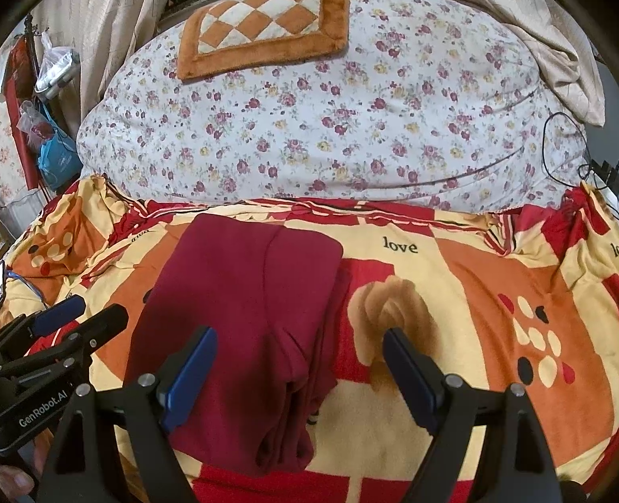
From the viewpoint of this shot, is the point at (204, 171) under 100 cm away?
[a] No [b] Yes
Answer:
[b] Yes
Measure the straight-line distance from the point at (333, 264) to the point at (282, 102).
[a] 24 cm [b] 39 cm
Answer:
[b] 39 cm
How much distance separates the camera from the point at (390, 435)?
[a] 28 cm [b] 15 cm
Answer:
[b] 15 cm
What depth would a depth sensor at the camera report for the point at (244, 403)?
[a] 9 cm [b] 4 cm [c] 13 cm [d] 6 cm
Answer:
[c] 13 cm
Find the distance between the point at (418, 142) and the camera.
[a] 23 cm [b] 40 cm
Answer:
[b] 40 cm
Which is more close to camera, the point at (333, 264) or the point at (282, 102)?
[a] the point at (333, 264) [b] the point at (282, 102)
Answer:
[a] the point at (333, 264)
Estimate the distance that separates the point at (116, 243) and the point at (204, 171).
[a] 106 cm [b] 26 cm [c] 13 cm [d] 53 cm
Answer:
[b] 26 cm
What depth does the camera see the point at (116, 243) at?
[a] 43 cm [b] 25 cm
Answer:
[a] 43 cm
